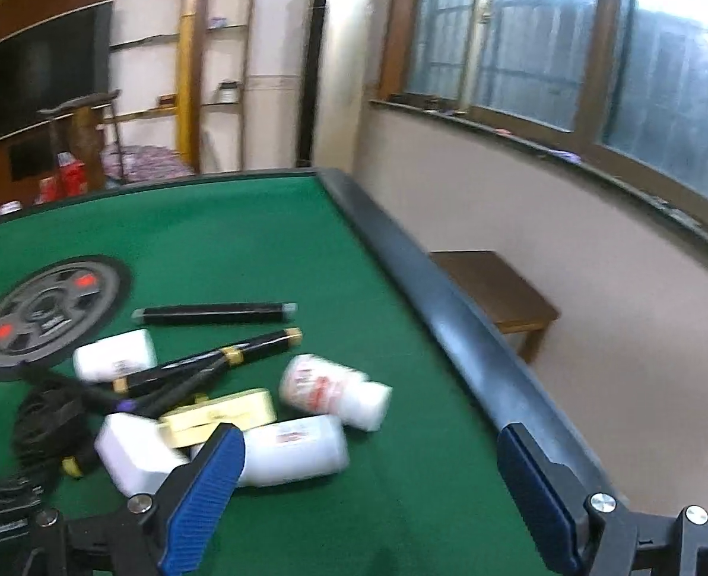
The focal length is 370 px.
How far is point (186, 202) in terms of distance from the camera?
56.4 cm

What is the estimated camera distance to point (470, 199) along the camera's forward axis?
1283 millimetres

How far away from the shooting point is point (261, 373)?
258 millimetres

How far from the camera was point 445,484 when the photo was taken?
0.616 ft

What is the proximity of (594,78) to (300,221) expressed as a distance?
0.989 meters

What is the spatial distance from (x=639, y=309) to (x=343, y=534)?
86.6 cm

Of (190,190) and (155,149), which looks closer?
(190,190)

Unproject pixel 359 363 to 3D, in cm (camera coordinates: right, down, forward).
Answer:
(0.4, 5.7, 27.5)

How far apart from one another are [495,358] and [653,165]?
2.903 feet

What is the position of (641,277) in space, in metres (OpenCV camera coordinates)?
(0.677, -0.044, 0.668)

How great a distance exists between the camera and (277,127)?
6.990 feet

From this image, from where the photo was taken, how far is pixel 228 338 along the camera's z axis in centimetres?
28.6

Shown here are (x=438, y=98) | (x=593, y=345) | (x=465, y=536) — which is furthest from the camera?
(x=438, y=98)

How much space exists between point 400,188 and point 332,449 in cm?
169.7

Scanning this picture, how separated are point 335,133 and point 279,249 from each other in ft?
5.436

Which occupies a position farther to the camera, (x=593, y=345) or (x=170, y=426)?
(x=593, y=345)

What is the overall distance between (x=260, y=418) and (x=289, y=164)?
90.24 inches

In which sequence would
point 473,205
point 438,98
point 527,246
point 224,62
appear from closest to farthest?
point 527,246 < point 473,205 < point 438,98 < point 224,62

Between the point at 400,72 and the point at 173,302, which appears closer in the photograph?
the point at 173,302

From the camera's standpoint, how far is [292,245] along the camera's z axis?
437mm

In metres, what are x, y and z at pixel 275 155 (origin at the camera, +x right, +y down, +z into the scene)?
(-0.510, -0.857, 2.216)

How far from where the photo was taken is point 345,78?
5.650ft

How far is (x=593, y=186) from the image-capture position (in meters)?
0.782
